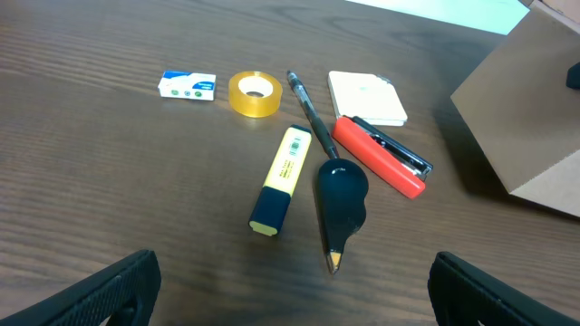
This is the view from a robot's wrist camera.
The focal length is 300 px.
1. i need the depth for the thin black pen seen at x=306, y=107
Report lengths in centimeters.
31.5 cm
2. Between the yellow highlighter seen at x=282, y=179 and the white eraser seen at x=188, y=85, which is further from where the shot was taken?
The white eraser
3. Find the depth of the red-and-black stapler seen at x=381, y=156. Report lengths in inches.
10.7 in
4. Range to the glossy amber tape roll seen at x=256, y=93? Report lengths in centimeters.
31.4 cm
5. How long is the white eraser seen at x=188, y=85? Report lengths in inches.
2.1 in
